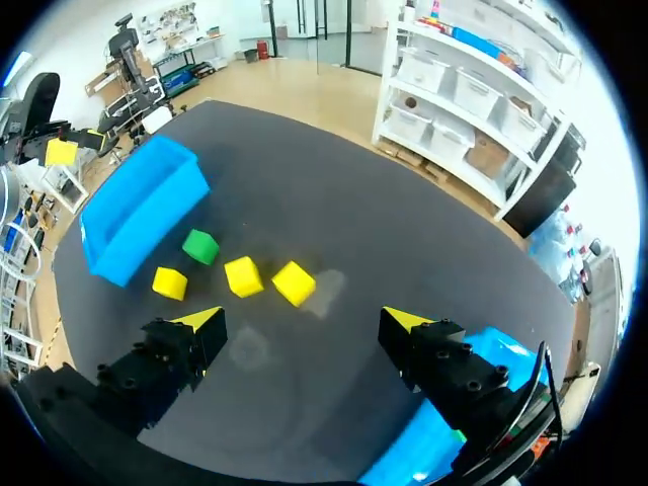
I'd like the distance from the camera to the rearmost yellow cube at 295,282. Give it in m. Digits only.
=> 0.205
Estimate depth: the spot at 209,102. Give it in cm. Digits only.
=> 48.5
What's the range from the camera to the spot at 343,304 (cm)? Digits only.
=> 22.0
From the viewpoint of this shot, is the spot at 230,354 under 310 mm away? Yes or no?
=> Yes.
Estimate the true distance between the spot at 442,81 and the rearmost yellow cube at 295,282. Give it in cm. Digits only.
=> 145.6
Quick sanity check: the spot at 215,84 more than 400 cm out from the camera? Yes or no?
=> No.
